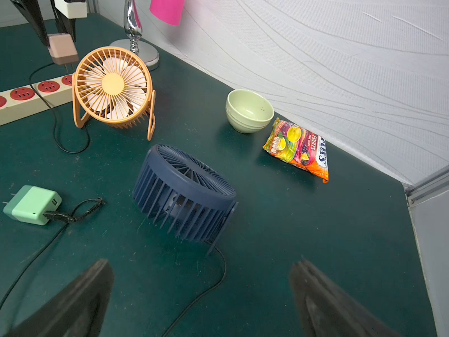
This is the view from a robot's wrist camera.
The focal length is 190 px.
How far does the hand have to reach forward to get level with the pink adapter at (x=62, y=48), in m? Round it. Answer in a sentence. The forward offset of the pink adapter at (x=62, y=48) from the gripper's fingertips along the tool axis is 0.33m.
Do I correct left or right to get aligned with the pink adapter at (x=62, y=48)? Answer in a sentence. To grasp the pink adapter at (x=62, y=48), the jaws have to slide left.
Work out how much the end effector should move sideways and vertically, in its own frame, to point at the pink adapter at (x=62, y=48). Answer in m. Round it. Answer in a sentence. To center the pink adapter at (x=62, y=48) on the tool axis, the gripper moves 0.25m to the left and 0.11m up.
